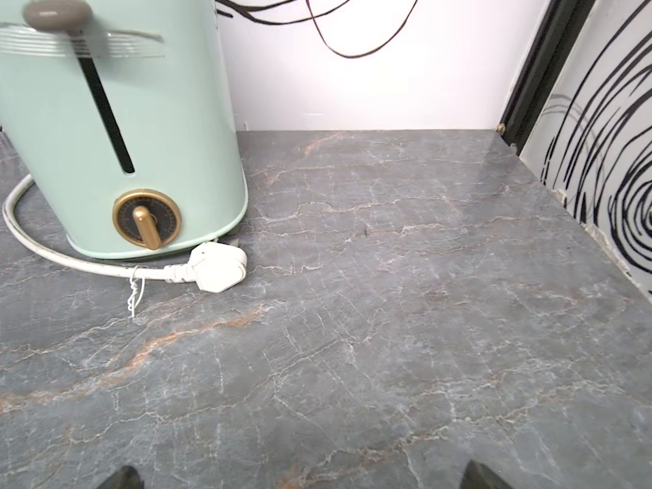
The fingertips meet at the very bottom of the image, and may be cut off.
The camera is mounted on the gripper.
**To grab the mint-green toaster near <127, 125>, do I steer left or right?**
Aligning the TCP with the mint-green toaster near <127, 125> requires a shift to the left.

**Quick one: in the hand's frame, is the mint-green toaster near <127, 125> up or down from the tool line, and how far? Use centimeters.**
The up/down offset of the mint-green toaster near <127, 125> from the tool axis, in the gripper's own frame, is 8.3 cm up.

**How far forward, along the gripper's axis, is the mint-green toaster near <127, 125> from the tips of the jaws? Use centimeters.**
The fingertips would draw even with the mint-green toaster near <127, 125> after a forward move of 12.9 cm.

